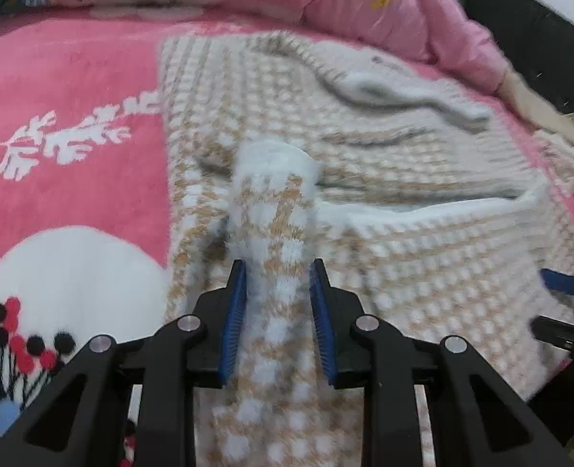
Question: How far away from the viewer does the point at (358, 44) sit? Answer in a sentence.
Answer: Relative to the camera, the point at (358, 44) sits at a depth of 414 millimetres.

Question: How much extra depth does the point at (367, 127) have over the point at (257, 172)? Answer in a sentence.
Answer: The difference in camera distance, the point at (367, 127) minus the point at (257, 172), is 73 millimetres.

Question: How far into the scene is the point at (185, 247), counting from the camera? Answer in a sentence.
Answer: The point at (185, 247) sits 109 millimetres from the camera.

Question: How far does the camera sit from the point at (108, 129)? Answer in a sentence.
Answer: The depth of the point at (108, 129) is 163 millimetres.

Question: Would you say the point at (343, 137) or the point at (236, 311) is farther from the camera? Answer in a sentence.
Answer: Of the point at (343, 137) and the point at (236, 311), the one with the larger depth is the point at (343, 137).

